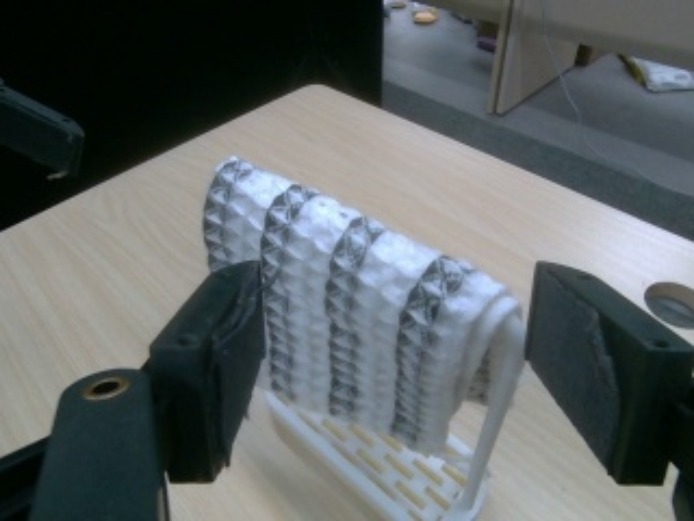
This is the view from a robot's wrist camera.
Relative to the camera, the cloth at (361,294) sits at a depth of 17.7 cm.
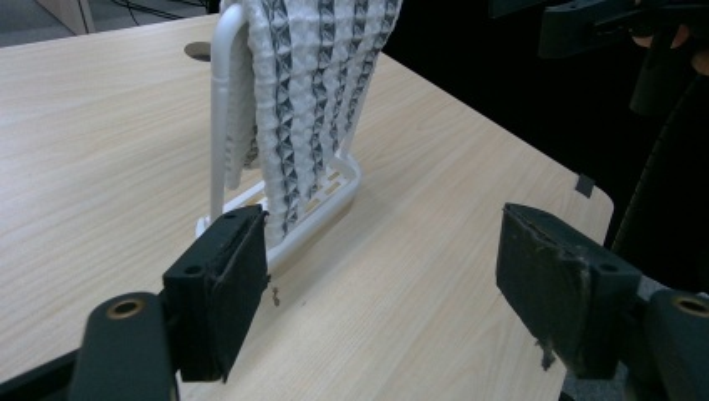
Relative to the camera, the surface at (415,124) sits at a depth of 47.6 cm.
